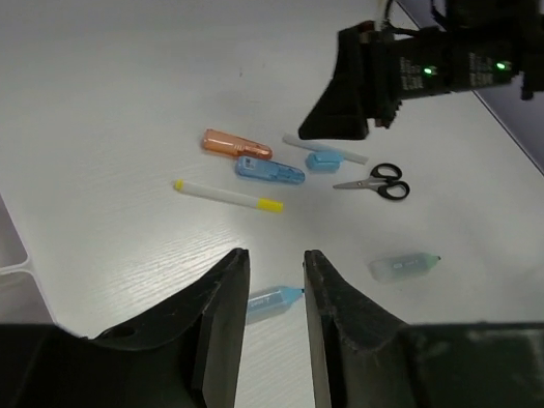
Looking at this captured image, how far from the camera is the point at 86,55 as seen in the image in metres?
0.496

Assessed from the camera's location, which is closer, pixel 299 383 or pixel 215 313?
pixel 215 313

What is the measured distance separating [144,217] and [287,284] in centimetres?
16.2

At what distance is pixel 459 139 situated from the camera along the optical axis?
2.195 feet

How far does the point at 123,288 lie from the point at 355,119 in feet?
0.873

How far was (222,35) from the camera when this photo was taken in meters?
0.597

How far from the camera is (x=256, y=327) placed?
394mm

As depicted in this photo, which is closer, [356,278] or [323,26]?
[356,278]

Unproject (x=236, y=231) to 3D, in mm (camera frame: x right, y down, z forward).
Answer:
(-38, 30, 440)

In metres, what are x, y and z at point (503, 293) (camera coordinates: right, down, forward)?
(0.309, 0.120, 0.524)

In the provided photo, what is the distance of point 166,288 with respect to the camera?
0.386 m

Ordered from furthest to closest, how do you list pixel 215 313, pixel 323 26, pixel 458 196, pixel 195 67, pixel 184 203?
pixel 323 26 → pixel 458 196 → pixel 195 67 → pixel 184 203 → pixel 215 313

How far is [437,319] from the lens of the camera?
46.9 cm

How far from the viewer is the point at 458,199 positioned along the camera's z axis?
23.26 inches

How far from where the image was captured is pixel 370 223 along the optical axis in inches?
20.06

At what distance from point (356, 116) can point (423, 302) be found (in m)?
0.244

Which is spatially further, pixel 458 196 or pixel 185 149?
pixel 458 196

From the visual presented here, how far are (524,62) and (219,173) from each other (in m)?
0.315

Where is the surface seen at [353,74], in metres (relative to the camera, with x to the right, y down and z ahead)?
(0.073, -0.115, 0.358)

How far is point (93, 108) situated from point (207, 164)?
0.457 ft

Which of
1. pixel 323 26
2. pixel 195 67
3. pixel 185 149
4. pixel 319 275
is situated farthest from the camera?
pixel 323 26

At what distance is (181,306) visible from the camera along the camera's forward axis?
0.298 feet

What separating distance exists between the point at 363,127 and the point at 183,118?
0.735ft
